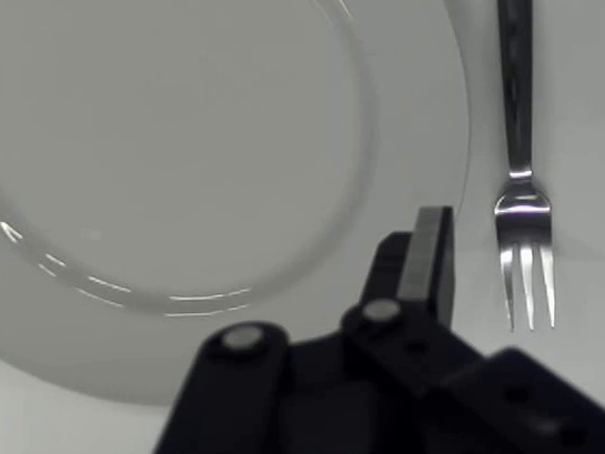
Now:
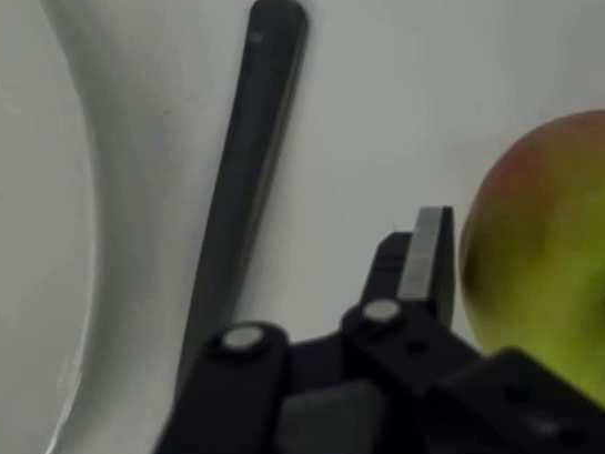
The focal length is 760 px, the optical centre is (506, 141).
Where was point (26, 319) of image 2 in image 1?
[419, 122]
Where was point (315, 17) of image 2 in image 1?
out of view
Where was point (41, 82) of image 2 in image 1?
out of view
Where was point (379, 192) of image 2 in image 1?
out of view
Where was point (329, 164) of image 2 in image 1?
out of view
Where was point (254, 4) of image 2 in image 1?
out of view
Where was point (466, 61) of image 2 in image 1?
out of view
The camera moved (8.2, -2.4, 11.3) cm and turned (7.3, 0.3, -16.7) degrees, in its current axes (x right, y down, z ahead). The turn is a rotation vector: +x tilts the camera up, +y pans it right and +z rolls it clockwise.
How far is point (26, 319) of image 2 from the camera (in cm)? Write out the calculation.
In image 1: (419, 122)
Lens distortion: small
Without the rotation = (419, 122) rotated by (-7.3, -0.3, 16.7) degrees = (410, 193)
Shift in x = 410 - 26 = 384 px
Pixels from centre = 410 - 506 = -96 px
Depth = (focal length * move right - pixels from centre * move ahead) / shift = (760 * 8.2 - (-96) * 11.3) / 384 = (6232 - (-1084.8)) / 384 = 7316.8 / 384 = 19.1 cm
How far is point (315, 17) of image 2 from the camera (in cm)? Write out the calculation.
In image 1: out of view, so can't triangulate
Depth by eye ~ 19.8 cm
